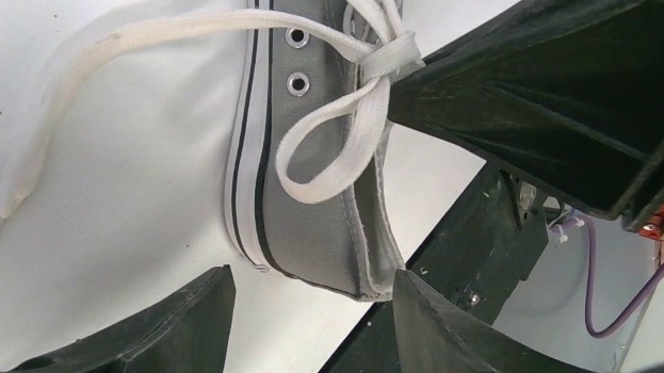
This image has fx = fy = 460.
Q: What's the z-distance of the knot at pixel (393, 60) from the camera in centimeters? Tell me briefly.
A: That's 15.2 cm.
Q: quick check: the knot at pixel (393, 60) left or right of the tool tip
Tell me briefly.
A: Right, judging by the image.
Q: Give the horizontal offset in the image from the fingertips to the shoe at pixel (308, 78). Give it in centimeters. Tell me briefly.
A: My estimate is 0.4 cm left.
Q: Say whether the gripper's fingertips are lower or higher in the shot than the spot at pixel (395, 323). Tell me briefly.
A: In the shot, the gripper's fingertips appear higher than the spot at pixel (395, 323).
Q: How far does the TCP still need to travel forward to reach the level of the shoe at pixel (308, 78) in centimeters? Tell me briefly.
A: About 6.8 cm along the axis.
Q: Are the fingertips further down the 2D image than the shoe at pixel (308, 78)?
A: Yes.
